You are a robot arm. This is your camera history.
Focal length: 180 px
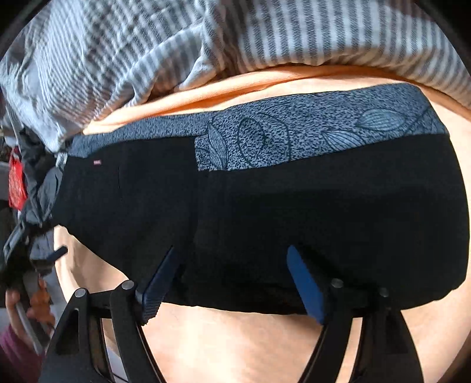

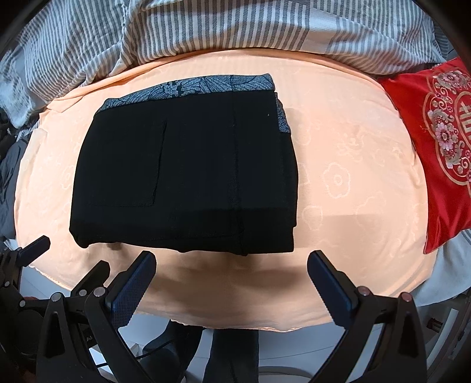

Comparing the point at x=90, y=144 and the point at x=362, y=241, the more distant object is the point at x=362, y=241.
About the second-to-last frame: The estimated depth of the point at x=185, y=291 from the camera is fifteen centimetres.
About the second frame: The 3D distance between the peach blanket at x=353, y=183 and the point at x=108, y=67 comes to fifty-six centimetres.
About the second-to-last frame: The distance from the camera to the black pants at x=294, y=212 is twelve centimetres.
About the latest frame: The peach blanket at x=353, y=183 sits twenty-three centimetres from the camera.
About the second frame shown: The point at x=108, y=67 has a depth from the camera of twenty-seven centimetres.
